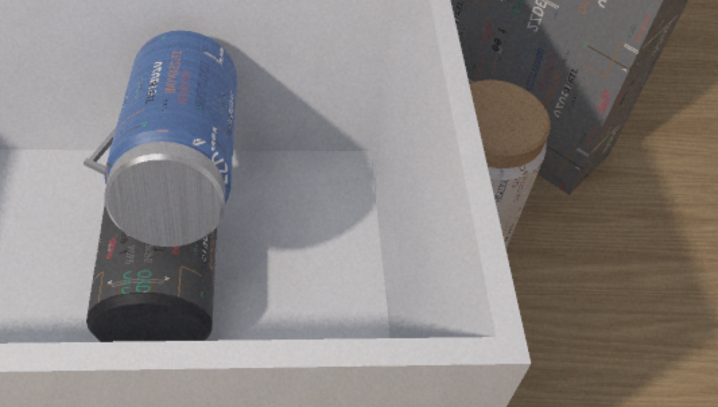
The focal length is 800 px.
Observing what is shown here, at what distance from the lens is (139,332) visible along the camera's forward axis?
18.44 inches

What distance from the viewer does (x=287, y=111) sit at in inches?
22.87

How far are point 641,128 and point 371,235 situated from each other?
0.848ft

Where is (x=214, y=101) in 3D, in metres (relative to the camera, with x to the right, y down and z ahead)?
(-0.083, -0.059, 0.454)

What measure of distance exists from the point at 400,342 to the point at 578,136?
344 mm

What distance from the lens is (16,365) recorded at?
0.259 meters

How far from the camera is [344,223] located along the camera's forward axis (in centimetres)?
57.7

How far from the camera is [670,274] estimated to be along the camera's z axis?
580 millimetres

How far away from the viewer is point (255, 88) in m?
0.560

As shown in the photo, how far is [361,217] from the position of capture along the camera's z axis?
58.2cm

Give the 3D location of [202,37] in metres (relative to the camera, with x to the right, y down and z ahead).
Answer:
(-0.099, -0.105, 0.500)

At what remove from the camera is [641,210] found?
0.614 metres

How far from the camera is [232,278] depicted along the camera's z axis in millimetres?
540

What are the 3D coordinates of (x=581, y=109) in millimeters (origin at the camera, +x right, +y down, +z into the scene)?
(154, -65, 560)
